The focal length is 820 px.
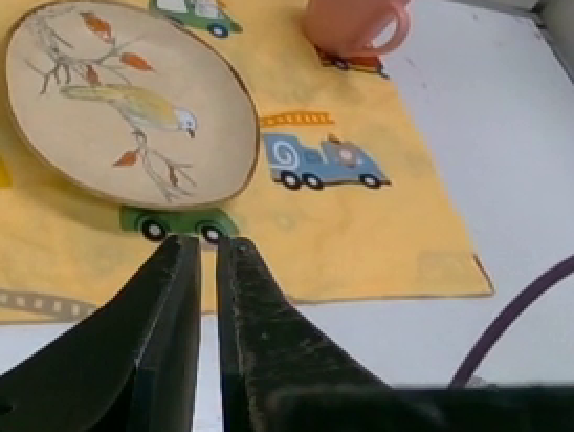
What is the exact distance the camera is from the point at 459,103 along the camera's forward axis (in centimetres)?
83.9

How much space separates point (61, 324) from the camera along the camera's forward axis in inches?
18.86

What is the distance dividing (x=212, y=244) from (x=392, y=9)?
289 mm

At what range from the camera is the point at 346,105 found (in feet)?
2.417

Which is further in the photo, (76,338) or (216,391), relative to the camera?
(216,391)

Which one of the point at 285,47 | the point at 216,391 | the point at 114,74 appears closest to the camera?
the point at 216,391

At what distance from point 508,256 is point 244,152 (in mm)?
263

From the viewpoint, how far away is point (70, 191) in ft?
1.751

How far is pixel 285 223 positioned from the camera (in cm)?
61.5

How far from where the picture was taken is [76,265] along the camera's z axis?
1.658 feet

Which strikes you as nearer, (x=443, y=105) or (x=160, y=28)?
(x=160, y=28)

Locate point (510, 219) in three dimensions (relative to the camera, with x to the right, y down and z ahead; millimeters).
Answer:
(202, 2, 762)

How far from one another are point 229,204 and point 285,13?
0.855 ft

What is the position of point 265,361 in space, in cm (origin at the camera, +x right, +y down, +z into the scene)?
(-0.2, 1.5, 8.8)

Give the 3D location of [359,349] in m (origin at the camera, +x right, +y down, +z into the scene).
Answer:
(0.049, 0.092, 0.583)

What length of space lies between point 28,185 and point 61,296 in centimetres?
8.1

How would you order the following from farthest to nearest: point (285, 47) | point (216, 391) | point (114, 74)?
point (285, 47)
point (114, 74)
point (216, 391)

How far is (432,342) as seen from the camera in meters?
0.622

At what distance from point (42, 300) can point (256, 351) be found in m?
0.416

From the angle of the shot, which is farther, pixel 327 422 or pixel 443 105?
pixel 443 105

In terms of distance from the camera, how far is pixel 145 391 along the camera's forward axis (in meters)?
0.086

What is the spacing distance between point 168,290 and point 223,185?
476mm

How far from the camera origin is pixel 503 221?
0.757 m
